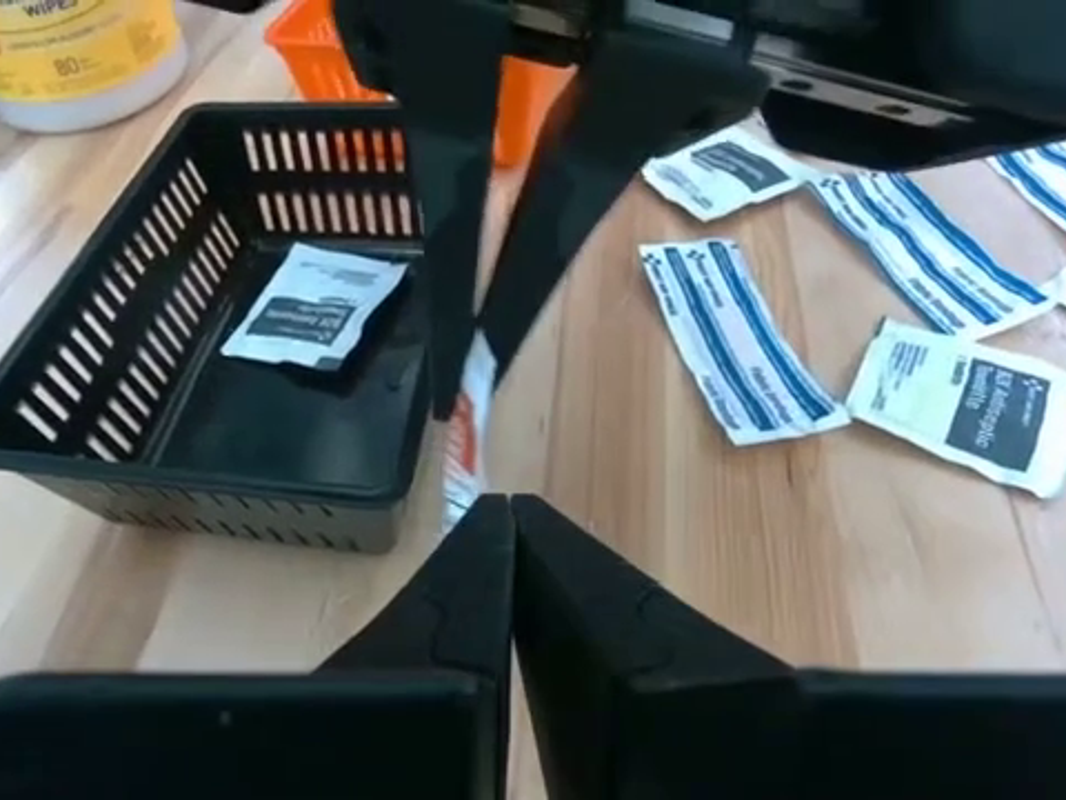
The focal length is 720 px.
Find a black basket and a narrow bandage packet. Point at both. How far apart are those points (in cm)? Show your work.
Black basket: pixel (187, 441), depth ≈ 23.0 cm
Narrow bandage packet: pixel (971, 298), depth ≈ 23.3 cm
Gap in the image plane ≈ 25.9 cm
Depth gap = 23.3 - 23.0 = 0.3 cm
Total distance = √(gap in the image plane² + depth gap²) = √(25.9² + 0.3²) = 25.9 cm
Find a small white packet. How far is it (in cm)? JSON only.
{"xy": [320, 298], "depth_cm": 25.4}
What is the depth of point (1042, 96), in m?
0.11
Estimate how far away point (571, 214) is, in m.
0.13
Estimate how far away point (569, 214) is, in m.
0.13
